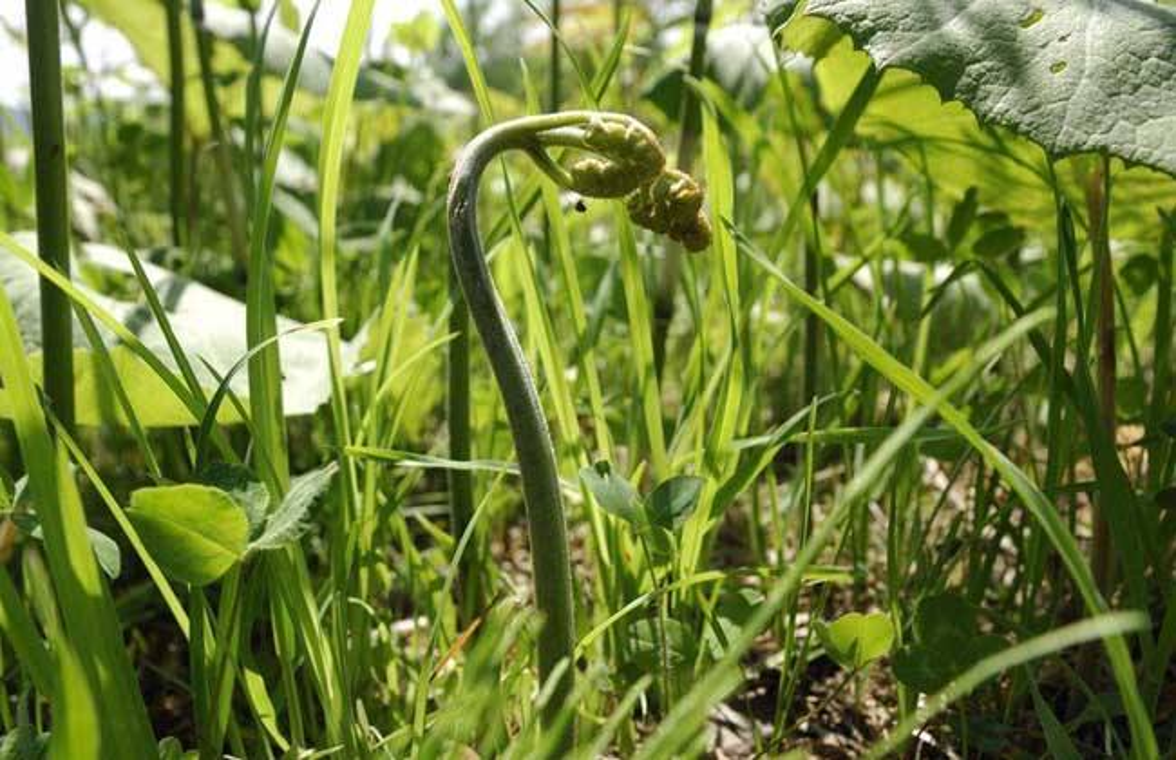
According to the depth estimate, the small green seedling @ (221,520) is 525 mm from the camera.
